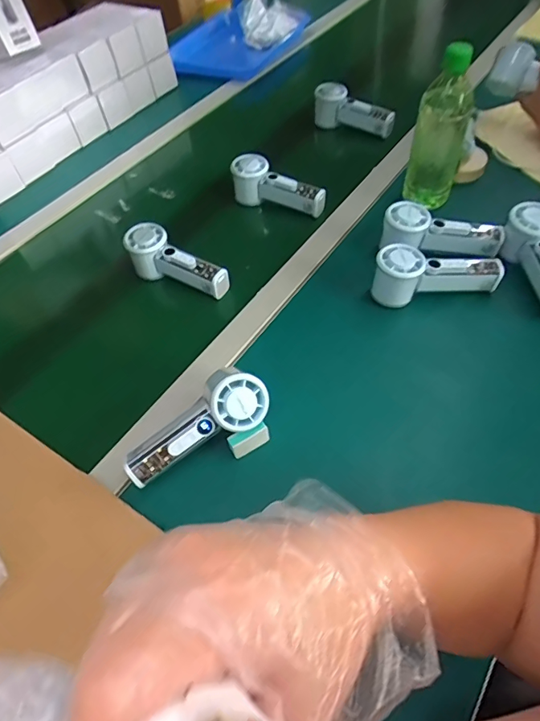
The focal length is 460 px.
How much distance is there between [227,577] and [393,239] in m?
0.522

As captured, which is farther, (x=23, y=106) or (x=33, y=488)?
(x=23, y=106)

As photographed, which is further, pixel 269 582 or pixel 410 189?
pixel 410 189

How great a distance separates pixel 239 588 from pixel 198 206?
69.8 cm

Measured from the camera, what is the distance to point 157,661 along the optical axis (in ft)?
0.439

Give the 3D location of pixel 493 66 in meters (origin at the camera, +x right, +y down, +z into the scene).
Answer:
(0.364, -0.477, 0.745)

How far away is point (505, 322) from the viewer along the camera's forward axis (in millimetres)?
565

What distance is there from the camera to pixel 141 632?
0.141 meters

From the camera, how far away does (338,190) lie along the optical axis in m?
0.931

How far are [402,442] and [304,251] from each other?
0.302 metres

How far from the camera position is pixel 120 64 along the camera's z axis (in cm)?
88.5

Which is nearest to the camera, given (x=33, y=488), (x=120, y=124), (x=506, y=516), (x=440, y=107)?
(x=506, y=516)

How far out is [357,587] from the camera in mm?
178

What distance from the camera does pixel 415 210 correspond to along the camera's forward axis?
57.3cm

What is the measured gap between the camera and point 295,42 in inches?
42.02

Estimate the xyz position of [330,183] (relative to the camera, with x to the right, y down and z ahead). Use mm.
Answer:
(123, -358, 932)

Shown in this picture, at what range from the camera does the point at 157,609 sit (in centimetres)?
14.6

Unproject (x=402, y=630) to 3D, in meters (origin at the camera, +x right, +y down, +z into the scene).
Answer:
(0.053, 0.109, 0.185)

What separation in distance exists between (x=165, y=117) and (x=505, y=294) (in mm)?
824

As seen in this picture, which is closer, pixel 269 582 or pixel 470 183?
pixel 269 582

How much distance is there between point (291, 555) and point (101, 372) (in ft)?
1.546

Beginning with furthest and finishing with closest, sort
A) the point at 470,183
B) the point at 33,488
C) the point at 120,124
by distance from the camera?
the point at 120,124
the point at 470,183
the point at 33,488

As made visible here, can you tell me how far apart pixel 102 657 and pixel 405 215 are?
552 millimetres
